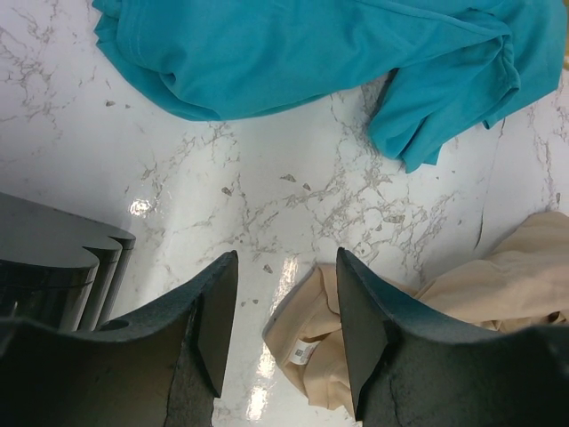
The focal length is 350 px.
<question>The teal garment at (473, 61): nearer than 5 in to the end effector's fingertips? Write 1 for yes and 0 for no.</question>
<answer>0</answer>
